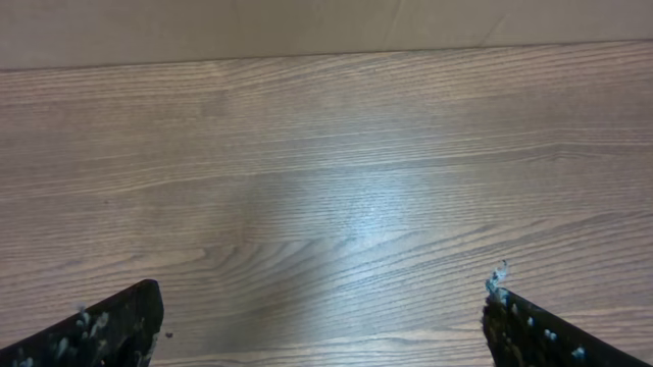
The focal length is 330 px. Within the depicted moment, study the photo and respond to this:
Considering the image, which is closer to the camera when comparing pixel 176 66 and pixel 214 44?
pixel 214 44

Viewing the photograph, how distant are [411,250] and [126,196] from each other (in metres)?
0.367

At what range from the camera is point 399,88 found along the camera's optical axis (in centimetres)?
46.4

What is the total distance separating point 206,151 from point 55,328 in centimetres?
38.8

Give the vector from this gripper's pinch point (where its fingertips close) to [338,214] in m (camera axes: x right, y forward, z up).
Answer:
(0.014, 0.330, -0.005)

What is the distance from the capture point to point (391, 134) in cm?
45.0

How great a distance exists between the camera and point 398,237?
0.425 m

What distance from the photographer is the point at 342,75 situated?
46.2 cm

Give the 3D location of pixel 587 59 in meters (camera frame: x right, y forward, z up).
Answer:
(0.387, 0.490, 0.187)

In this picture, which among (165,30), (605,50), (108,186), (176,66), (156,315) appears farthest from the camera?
(605,50)

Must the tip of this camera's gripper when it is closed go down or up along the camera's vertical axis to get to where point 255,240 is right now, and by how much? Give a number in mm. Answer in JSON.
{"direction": "down", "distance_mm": 36}

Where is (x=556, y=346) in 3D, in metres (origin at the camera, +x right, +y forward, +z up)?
(0.047, 0.067, -0.033)

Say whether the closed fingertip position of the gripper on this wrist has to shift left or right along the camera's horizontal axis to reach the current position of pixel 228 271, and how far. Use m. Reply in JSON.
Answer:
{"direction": "left", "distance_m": 0.121}

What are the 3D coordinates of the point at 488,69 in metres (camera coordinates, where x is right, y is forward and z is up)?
(0.232, 0.477, 0.166)

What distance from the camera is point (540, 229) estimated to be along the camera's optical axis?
0.437m

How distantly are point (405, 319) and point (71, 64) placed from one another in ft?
1.785

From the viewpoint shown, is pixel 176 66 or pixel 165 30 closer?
pixel 165 30

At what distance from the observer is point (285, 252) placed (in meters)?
0.413

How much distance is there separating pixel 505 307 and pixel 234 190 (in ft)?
1.240

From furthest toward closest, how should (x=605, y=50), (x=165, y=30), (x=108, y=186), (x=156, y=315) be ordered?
(x=605, y=50) → (x=108, y=186) → (x=165, y=30) → (x=156, y=315)

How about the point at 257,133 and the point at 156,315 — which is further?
the point at 257,133

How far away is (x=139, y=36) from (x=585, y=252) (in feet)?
2.061

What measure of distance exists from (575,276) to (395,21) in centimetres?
40.3

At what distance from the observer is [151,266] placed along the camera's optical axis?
40.0cm

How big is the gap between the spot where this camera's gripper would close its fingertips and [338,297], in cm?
32.9

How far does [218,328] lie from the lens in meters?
0.392

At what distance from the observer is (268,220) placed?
1.375 ft
